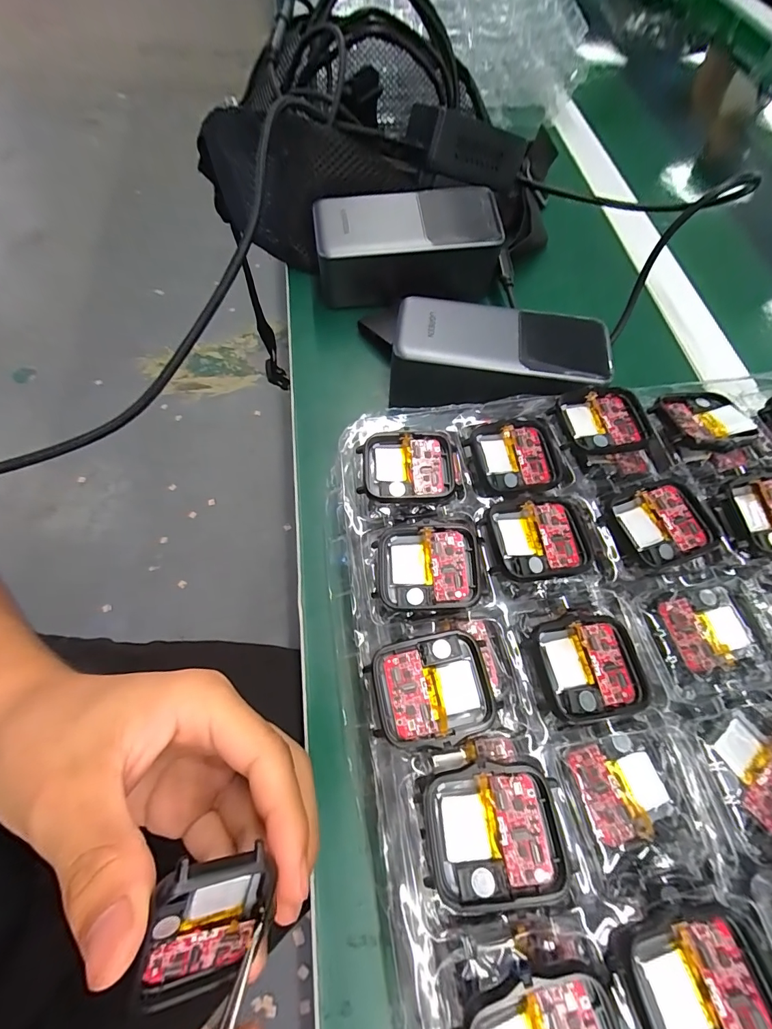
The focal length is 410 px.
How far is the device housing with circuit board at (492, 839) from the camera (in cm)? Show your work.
Edges: (475, 766), (502, 910)
Real size ≈ 4.8 cm
Apparent size = √((502 − 475)² + (910 − 766)²) = 147 px
Distance from the camera = focal length × real size ÷ apparent size = 410 × 4.8 ÷ 147 = 13.4 cm
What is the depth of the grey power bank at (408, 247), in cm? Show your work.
Edges: (316, 253), (504, 240)
Real size ≈ 13.9 cm
Apparent size = √((504 − 316)² + (253 − 240)²) = 188 px
Distance from the camera = focal length × real size ÷ apparent size = 410 × 13.9 ÷ 188 = 30.3 cm
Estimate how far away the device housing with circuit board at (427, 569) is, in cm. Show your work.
Edges: (375, 569), (479, 569)
Real size ≈ 4.5 cm
Apparent size = 479 − 375 = 104 px
Distance from the camera = focal length × real size ÷ apparent size = 410 × 4.5 ÷ 104 = 17.7 cm
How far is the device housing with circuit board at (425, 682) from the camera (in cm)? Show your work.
Edges: (375, 703), (488, 679)
Real size ≈ 4.4 cm
Apparent size = √((488 − 375)² + (703 − 679)²) = 116 px
Distance from the camera = focal length × real size ÷ apparent size = 410 × 4.4 ÷ 116 = 15.6 cm
